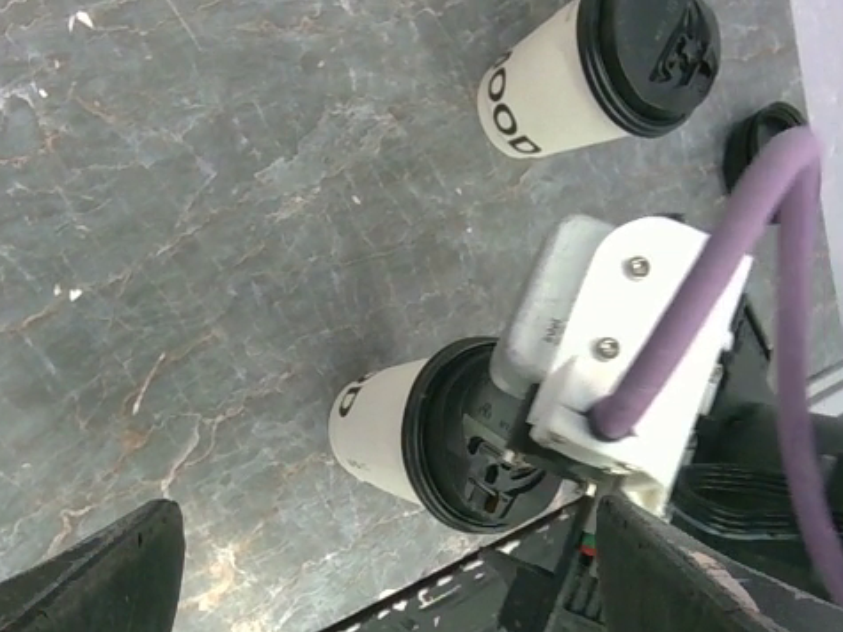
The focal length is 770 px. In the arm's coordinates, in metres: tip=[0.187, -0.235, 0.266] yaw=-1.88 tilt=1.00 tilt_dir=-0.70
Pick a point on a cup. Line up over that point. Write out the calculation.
Cup: pixel (606, 79)
Going straight down, the gripper lands at: (113, 467)
Error right in the picture ≈ 0.211 m
Error up in the picture ≈ 0.192 m
Picture right, in the arm's axes = (cos(yaw), sin(yaw)) = (cos(-1.88), sin(-1.88)) = (-0.304, -0.953)
Picture up, in the arm's axes = (-sin(yaw), cos(yaw)) = (0.953, -0.304)
Move = error right × picture right + error up × picture up = 0.211 × (-0.304, -0.953) + 0.192 × (0.953, -0.304) = (0.119, -0.259) m
New position = tip + move = (0.187, -0.235) + (0.119, -0.259) = (0.306, -0.494) m
Distance to move = √(0.119² + (-0.259)²) = 0.285 m
Lined up before the move (within 0.02 m)? 0.285 ≥ 0.02, so no
